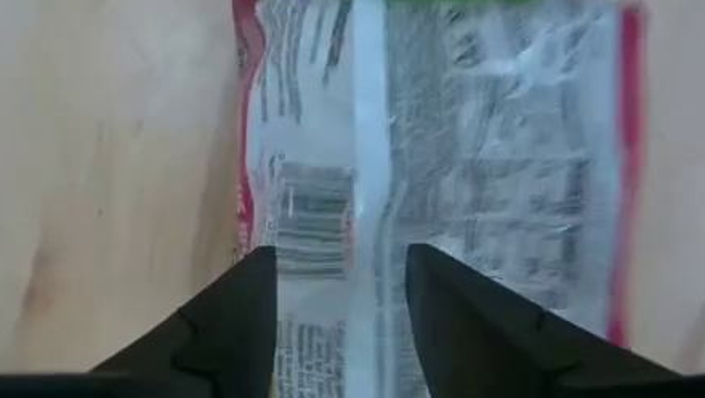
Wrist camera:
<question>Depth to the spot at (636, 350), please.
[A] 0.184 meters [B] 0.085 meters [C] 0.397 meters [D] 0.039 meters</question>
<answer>A</answer>
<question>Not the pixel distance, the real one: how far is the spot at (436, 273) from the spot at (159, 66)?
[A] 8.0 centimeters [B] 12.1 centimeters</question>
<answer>B</answer>
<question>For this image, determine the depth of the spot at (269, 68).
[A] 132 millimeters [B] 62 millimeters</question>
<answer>A</answer>
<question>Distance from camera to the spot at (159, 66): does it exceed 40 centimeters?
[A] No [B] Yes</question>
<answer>A</answer>
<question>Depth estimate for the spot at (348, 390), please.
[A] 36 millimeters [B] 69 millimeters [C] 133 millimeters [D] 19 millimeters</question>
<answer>C</answer>
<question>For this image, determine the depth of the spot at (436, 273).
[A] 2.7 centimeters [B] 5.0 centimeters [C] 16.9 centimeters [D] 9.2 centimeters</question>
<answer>D</answer>
